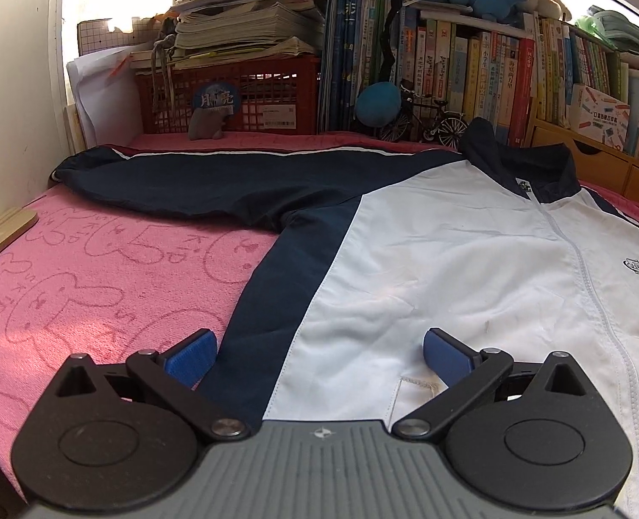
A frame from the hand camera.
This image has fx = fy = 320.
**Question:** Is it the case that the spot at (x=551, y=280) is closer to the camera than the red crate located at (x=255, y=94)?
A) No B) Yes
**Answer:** B

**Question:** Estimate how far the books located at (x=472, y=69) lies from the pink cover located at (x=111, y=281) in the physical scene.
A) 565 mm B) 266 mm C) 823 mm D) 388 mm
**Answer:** A

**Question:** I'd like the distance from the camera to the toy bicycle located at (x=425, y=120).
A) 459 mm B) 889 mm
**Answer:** A

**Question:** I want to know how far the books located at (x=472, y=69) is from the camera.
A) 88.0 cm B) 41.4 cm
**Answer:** B

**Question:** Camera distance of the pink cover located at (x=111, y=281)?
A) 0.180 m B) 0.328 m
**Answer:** A

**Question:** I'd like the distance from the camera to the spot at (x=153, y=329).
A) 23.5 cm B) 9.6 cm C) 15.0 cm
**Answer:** C

